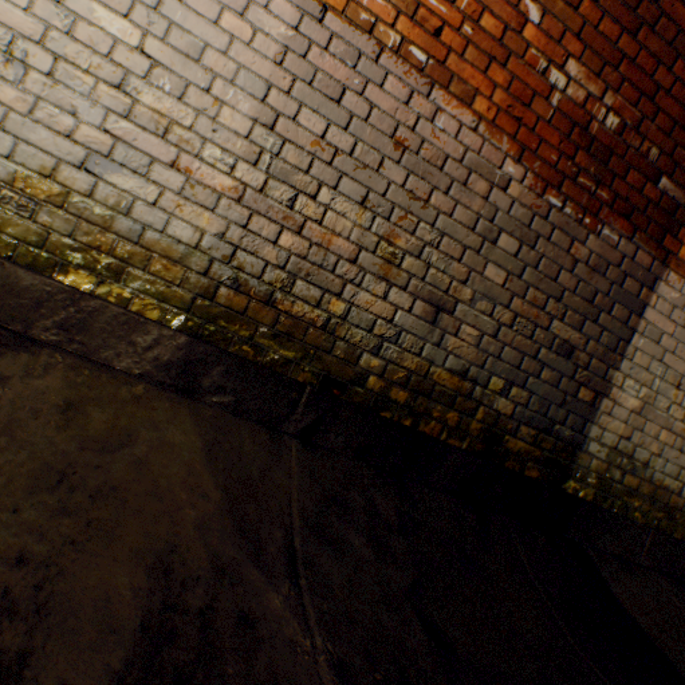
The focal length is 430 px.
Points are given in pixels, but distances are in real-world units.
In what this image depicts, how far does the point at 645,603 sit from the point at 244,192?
9.84 feet

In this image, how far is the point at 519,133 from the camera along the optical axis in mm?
2393

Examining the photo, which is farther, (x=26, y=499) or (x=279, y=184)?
(x=279, y=184)

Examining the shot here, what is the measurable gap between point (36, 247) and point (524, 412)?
8.58 feet

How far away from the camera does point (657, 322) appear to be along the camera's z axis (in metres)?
2.88

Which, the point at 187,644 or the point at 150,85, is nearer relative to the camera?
the point at 187,644

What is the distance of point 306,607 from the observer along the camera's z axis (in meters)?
1.23

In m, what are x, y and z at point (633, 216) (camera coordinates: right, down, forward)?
(1.77, -0.77, 2.72)

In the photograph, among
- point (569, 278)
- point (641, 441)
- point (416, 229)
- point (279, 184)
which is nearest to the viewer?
point (279, 184)

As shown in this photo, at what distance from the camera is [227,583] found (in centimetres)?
116

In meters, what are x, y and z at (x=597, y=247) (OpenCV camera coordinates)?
(1.52, -0.57, 2.66)

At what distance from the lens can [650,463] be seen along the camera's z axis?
298 cm

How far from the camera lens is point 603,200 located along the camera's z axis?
8.64 ft

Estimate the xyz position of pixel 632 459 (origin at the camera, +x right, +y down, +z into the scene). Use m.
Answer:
(1.88, 0.76, 2.92)

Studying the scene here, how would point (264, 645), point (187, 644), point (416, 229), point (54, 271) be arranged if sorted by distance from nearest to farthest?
point (187, 644), point (264, 645), point (54, 271), point (416, 229)

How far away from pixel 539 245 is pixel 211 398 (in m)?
1.99

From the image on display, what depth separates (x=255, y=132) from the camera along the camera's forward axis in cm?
194

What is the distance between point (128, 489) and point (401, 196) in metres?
1.79

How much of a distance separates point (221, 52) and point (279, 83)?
27 centimetres

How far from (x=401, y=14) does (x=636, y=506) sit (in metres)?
3.27

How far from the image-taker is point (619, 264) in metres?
2.73

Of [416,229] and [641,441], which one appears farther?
[641,441]

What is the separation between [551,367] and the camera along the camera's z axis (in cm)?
263
